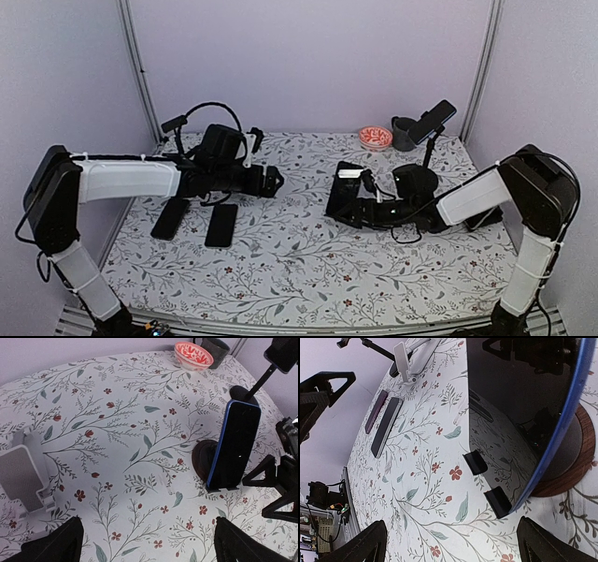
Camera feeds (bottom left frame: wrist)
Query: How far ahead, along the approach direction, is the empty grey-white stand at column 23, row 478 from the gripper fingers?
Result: about 6.5 cm
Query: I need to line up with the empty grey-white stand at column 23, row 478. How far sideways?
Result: left by 16.2 cm
